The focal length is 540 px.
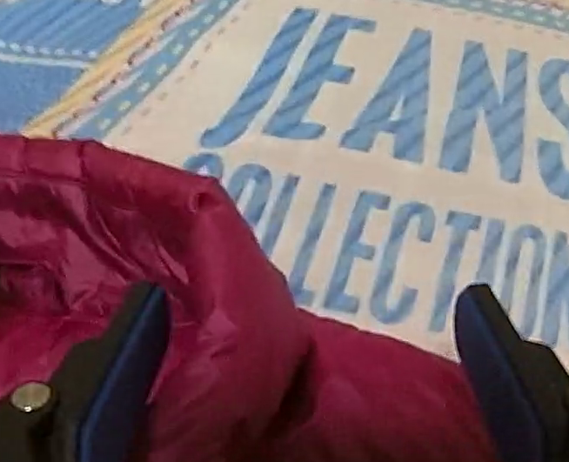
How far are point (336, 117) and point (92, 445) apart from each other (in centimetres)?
17.9

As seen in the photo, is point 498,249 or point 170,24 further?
point 170,24

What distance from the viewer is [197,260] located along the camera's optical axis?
0.425 ft

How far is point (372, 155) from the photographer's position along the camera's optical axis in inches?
8.40

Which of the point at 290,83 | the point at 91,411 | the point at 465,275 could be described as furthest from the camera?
the point at 290,83

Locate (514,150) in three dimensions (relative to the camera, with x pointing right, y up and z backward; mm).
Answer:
(99, 32, -213)

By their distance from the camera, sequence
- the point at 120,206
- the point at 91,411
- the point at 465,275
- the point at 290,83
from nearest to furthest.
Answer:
the point at 91,411, the point at 120,206, the point at 465,275, the point at 290,83

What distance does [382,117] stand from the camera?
0.223 m

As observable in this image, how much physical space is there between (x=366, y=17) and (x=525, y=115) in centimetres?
9.6

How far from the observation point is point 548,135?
0.709 feet

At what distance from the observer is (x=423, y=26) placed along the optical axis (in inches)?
10.02

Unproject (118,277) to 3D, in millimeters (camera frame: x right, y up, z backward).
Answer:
(-49, -14, -152)

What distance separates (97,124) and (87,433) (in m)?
0.178

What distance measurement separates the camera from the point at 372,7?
0.263 meters

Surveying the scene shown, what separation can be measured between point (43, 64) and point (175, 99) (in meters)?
0.082

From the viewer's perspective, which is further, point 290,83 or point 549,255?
point 290,83

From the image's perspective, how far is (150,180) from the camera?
0.137 m

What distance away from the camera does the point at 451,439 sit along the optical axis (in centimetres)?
12.5

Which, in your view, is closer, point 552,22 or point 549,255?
point 549,255

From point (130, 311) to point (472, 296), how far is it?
0.068m

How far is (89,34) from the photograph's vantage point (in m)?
0.258

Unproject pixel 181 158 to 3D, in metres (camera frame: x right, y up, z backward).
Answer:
(-0.042, 0.029, -0.214)

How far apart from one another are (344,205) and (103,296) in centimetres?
9.6
